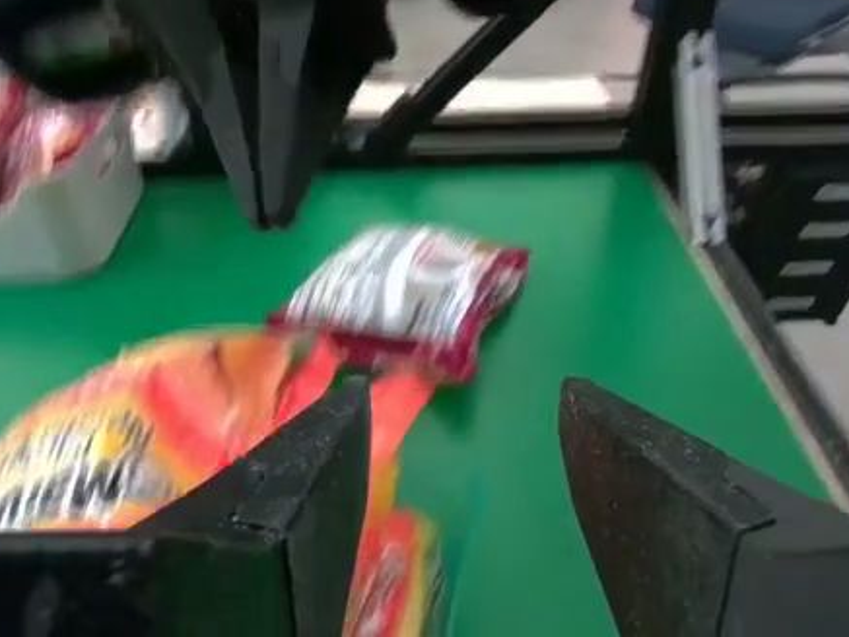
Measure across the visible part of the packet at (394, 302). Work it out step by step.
True span ≈ 8.4 cm
Opposite edges: (379, 364), (413, 228)
Span in pixels = √((413 - 379)² + (364 - 228)²) = 140 px
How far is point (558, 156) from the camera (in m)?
0.524
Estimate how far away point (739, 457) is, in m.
0.311
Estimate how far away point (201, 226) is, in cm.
47.0
